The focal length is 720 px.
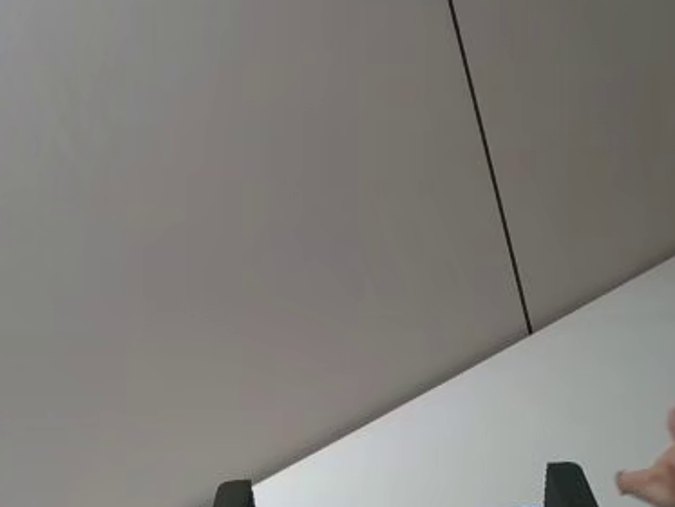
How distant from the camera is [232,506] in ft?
0.549

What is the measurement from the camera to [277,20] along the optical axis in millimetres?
515

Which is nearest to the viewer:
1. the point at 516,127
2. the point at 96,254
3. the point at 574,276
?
the point at 96,254

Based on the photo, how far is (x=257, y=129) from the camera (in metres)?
0.519

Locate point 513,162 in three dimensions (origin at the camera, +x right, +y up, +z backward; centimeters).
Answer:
(15.4, 8.0, -62.3)

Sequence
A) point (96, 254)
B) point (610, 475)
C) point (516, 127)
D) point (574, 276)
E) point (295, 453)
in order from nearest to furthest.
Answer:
point (610, 475) < point (96, 254) < point (295, 453) < point (516, 127) < point (574, 276)

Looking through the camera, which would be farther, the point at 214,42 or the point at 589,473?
the point at 214,42

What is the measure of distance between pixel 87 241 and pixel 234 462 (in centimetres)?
20.0

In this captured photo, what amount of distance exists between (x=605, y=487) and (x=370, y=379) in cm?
21.4

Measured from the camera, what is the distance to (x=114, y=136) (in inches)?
18.79

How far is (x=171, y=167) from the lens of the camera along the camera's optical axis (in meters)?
0.496

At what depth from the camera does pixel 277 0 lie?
0.513 m

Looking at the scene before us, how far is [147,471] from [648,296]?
463 millimetres

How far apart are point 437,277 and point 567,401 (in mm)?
147

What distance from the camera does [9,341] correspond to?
46.6 centimetres

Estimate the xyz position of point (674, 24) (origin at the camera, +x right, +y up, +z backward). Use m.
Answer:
(0.329, 0.224, -0.683)

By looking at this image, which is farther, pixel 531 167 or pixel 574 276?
pixel 574 276

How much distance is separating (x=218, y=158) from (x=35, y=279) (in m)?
0.146

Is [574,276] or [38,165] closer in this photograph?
[38,165]

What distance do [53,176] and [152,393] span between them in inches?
6.50

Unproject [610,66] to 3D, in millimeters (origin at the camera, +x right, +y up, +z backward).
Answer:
(255, 175, -656)

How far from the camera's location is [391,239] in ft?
1.904

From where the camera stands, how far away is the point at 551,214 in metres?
0.650
